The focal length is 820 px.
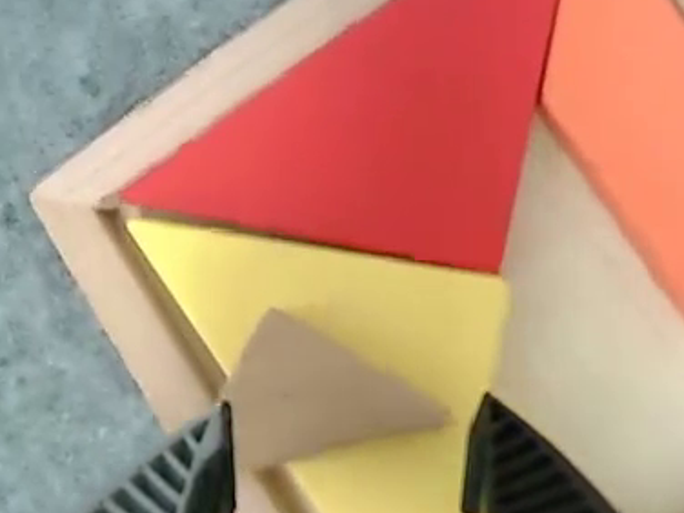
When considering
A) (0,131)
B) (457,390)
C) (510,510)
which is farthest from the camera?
(0,131)

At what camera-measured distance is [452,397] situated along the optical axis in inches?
5.53

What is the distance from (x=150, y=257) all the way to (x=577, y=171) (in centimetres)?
7.9

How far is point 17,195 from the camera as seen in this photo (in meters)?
0.165

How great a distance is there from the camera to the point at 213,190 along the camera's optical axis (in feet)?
0.493

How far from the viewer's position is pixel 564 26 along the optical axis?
146 mm

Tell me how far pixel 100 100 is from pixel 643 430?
0.392 ft

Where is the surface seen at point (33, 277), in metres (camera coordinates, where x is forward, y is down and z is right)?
(0.163, 0.004, -0.061)

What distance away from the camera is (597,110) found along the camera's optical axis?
0.145m

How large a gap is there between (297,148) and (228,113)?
1.4cm

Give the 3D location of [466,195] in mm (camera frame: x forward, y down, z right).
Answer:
(144, -10, 22)

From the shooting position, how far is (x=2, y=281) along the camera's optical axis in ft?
0.537

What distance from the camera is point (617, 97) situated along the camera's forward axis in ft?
0.474

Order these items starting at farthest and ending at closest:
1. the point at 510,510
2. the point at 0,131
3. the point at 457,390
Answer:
the point at 0,131 > the point at 457,390 > the point at 510,510

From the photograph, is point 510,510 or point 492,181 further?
point 492,181

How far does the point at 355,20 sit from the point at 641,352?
78 millimetres

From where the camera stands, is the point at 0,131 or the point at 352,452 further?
the point at 0,131

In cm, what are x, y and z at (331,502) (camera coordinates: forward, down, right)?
(14.3, 4.4, -0.2)

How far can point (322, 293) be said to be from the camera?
14.5 cm

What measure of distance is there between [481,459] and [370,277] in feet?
0.136

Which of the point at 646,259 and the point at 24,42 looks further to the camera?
the point at 24,42

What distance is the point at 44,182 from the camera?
0.156 meters

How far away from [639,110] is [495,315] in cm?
4.3
